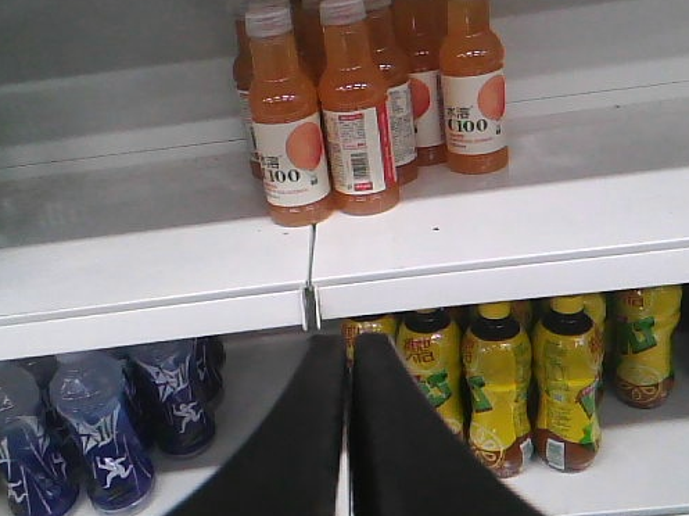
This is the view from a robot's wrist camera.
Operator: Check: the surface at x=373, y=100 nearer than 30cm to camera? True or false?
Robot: false
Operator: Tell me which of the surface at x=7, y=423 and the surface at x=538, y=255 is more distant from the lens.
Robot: the surface at x=7, y=423
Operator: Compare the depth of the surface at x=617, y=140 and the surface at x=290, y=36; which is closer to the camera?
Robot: the surface at x=290, y=36
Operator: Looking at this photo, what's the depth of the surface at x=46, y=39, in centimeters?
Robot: 80.3cm
